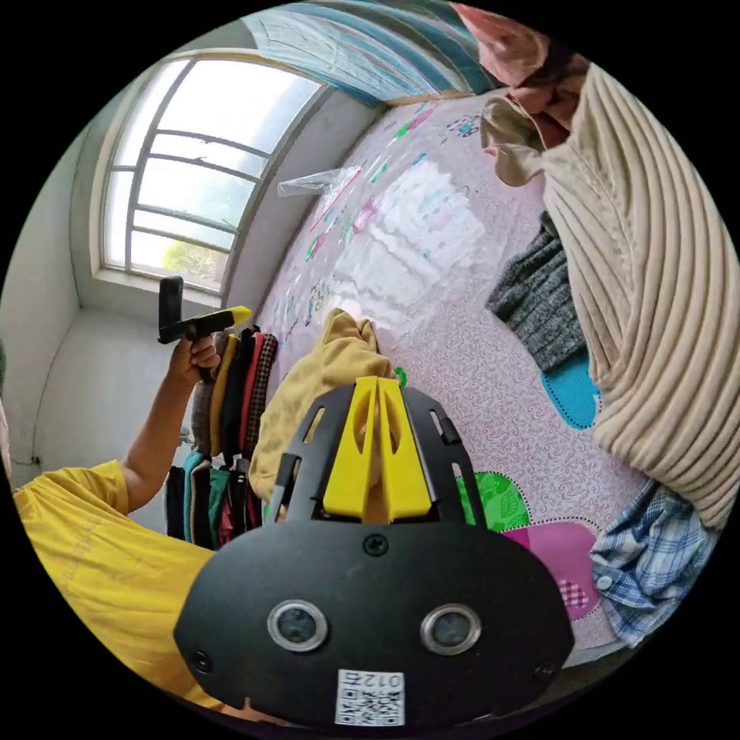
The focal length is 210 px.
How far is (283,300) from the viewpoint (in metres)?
1.20

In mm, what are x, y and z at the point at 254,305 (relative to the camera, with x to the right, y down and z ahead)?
(-1368, -848, 2248)

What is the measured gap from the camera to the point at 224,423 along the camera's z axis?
853 mm

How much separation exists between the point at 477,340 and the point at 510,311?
0.05 metres

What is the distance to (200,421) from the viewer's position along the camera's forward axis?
2.672ft

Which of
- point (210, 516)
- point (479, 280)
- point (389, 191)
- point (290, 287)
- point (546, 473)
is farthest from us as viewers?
point (290, 287)

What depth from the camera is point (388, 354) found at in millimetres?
361

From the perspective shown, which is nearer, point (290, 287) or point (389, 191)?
point (389, 191)

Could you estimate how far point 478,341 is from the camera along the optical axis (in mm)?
238

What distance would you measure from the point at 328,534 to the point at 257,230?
225.2 centimetres

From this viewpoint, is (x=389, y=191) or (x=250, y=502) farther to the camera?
(x=250, y=502)

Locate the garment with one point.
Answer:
(324, 378)

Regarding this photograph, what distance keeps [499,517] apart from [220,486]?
3.442ft

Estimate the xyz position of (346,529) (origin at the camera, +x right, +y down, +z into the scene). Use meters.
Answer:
(-0.006, 0.039, 0.048)

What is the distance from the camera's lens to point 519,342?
19.8 cm

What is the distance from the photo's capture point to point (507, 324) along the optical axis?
0.20m

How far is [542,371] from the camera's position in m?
0.17

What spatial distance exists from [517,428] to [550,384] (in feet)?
0.18
